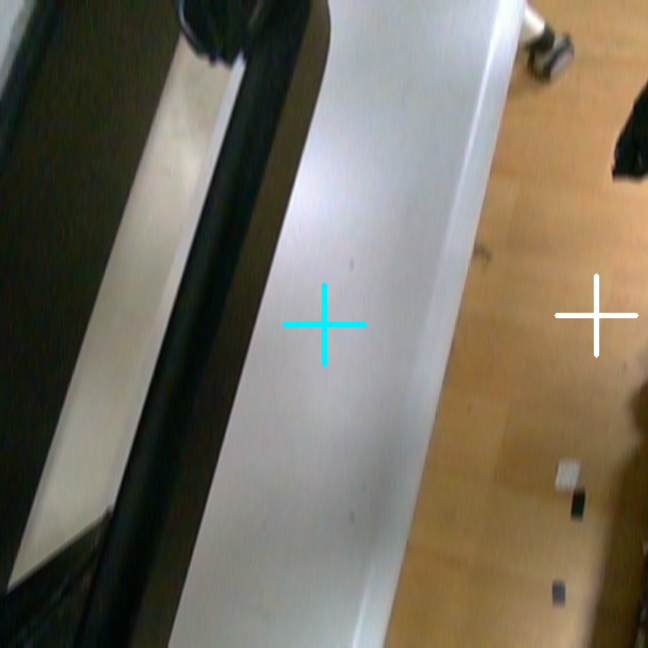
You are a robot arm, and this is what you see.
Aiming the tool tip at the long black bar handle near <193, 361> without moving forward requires 1.0 in to the left and 1.2 in up.
